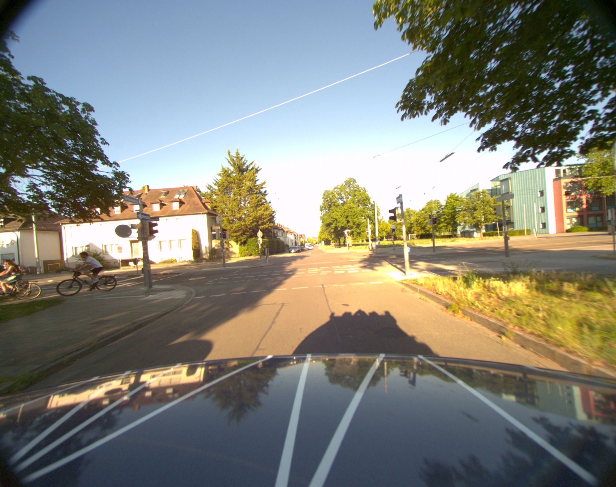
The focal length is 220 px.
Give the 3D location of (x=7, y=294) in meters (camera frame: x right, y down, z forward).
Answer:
(-11.82, 1.90, 8.47)

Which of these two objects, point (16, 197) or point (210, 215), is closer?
point (16, 197)

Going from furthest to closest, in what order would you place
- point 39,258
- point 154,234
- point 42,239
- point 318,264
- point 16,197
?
1. point 42,239
2. point 39,258
3. point 318,264
4. point 16,197
5. point 154,234

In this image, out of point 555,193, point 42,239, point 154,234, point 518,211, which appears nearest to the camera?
point 154,234

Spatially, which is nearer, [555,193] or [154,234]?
[154,234]

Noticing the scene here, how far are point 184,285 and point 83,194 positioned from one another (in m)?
5.46

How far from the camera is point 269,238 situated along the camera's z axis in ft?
144

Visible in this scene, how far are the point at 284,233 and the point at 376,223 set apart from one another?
44.9 metres

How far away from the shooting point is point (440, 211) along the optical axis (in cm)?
5622

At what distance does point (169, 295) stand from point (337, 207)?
3744cm

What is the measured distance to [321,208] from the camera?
42.8 metres

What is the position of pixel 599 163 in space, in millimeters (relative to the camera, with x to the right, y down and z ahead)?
(50138, -14321, 37395)

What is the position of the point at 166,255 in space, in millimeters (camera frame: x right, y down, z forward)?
(-22029, 1555, 33250)

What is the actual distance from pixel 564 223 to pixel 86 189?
66.4 meters

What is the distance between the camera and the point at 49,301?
8947 mm

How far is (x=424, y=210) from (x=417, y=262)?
5199 cm

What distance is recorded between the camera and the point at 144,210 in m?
34.3

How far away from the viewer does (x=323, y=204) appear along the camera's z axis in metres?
41.3

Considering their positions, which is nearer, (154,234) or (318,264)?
(154,234)

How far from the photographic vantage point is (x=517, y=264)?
10063 millimetres

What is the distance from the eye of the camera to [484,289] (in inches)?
212

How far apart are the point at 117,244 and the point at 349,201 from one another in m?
38.7

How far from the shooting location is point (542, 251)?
1554 cm
